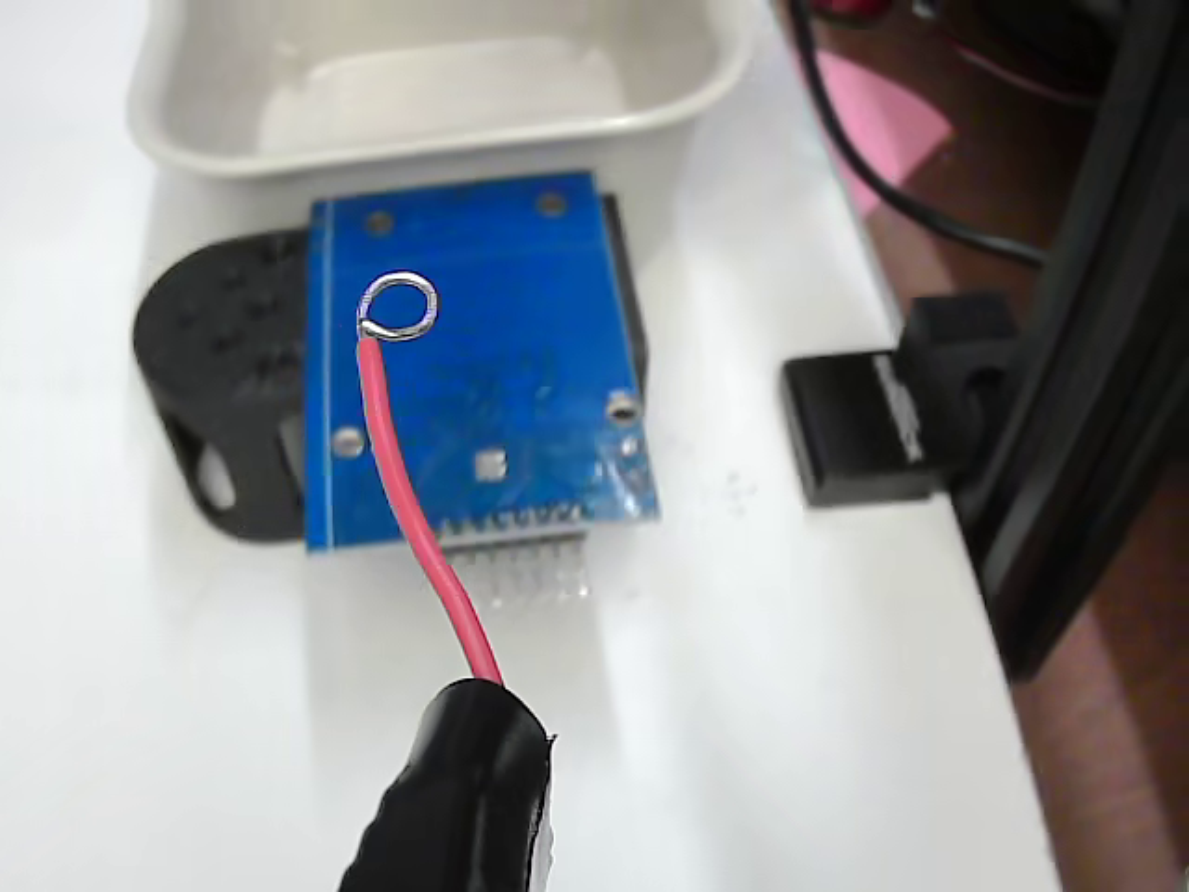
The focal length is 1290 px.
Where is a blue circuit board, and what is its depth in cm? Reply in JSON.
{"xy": [517, 398], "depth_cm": 33.3}
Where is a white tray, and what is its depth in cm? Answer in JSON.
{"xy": [249, 88], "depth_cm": 49.6}
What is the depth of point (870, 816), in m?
0.348
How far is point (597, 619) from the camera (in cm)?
38.2
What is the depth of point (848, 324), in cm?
45.6
